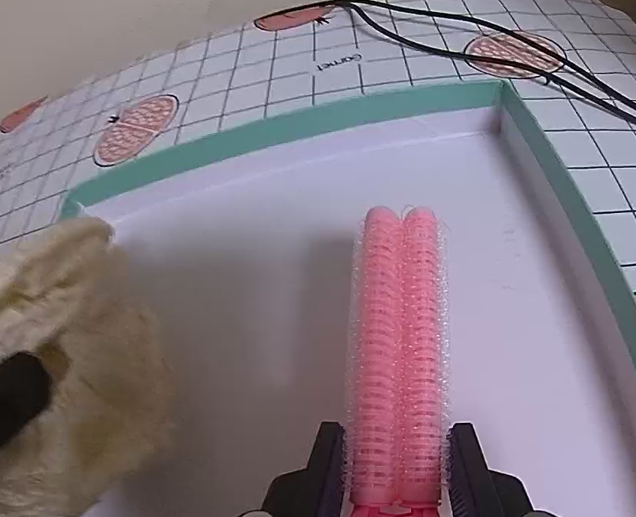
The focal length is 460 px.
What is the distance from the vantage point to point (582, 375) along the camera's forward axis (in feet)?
0.459

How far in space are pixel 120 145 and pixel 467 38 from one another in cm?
24.2

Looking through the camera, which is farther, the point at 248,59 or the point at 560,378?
the point at 248,59

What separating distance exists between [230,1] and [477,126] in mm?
282

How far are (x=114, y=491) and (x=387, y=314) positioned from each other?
0.131m

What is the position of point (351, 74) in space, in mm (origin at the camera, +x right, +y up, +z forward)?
(17, 116, 276)

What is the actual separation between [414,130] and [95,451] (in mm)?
193

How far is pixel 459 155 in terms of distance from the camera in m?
0.211

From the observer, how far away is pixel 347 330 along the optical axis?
0.171 meters

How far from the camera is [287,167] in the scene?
0.228m

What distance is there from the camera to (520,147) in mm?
195

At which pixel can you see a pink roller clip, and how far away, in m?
(400,340), 0.120 m

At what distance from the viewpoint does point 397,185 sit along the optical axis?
0.207m

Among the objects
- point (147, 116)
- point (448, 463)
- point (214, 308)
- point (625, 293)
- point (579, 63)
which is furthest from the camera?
point (147, 116)

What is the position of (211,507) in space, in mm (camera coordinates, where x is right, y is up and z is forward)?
(-41, -86, 145)

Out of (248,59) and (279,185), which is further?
(248,59)

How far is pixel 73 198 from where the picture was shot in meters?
0.223

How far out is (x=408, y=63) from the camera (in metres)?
0.272
